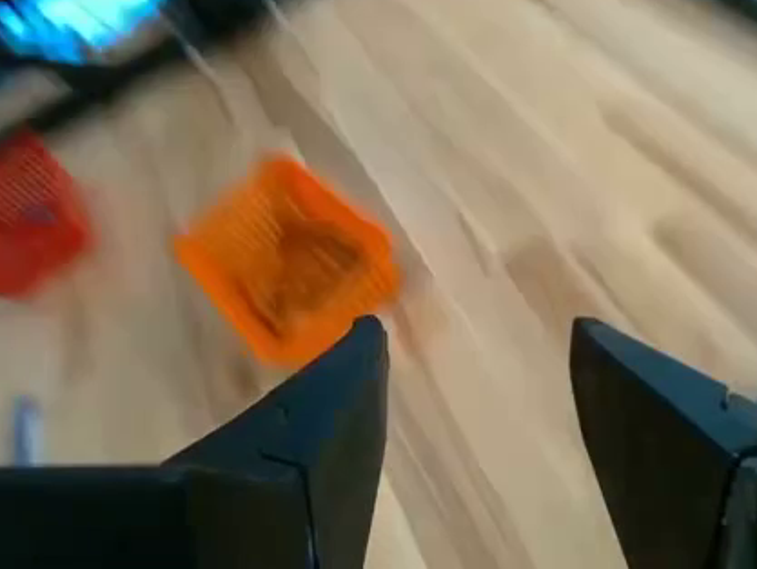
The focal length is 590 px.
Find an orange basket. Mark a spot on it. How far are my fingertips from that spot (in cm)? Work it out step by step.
Where the fingertips would meet: pixel (489, 342), depth: about 10.9 cm
Orange basket: pixel (285, 257), depth: about 46.8 cm
Forward = object depth - fingertip depth = 46.8 - 10.9 = 35.9 cm
Right of the fingertips: about -12.7 cm
Down from the fingertips: about -0.6 cm
Total distance = sqrt(forward^2 + right^2 + down^2) = sqrt(35.9^2 + (-12.7)^2 + (-0.6)^2) = 38.1 cm
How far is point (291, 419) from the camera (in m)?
0.067
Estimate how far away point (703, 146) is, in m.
0.417
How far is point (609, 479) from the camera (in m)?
0.089
